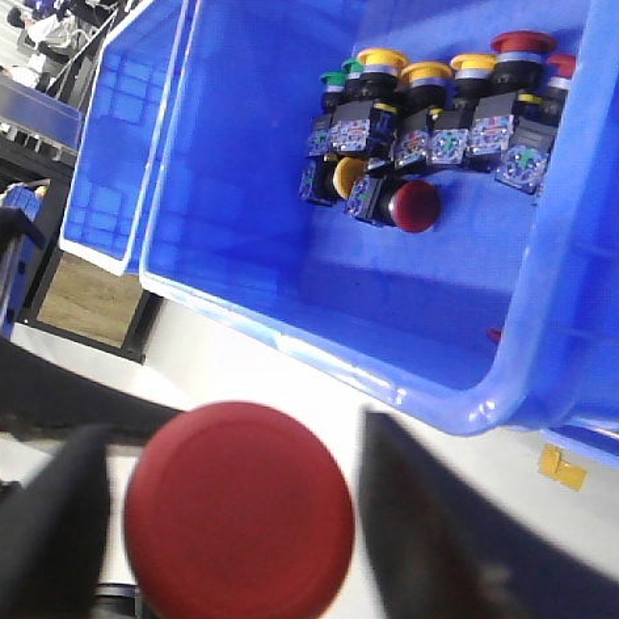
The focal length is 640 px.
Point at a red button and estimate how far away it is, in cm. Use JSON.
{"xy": [240, 529], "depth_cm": 9.2}
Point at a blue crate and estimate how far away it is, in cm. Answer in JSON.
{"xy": [388, 308], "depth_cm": 50.8}
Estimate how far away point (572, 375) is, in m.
0.21
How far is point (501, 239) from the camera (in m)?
0.42
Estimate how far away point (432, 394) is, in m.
0.23
